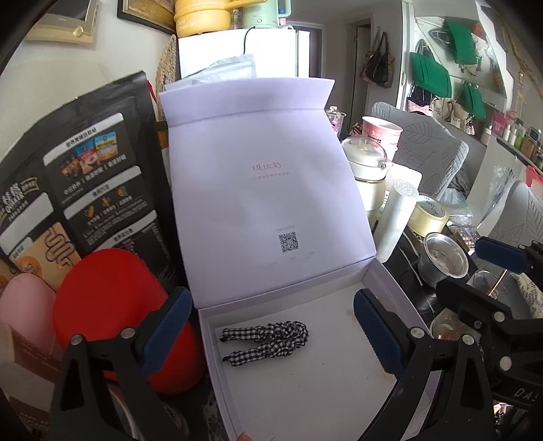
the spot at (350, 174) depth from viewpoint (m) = 0.250
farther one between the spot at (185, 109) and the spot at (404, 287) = spot at (404, 287)
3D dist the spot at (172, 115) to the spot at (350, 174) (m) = 0.238
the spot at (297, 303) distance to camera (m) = 0.245
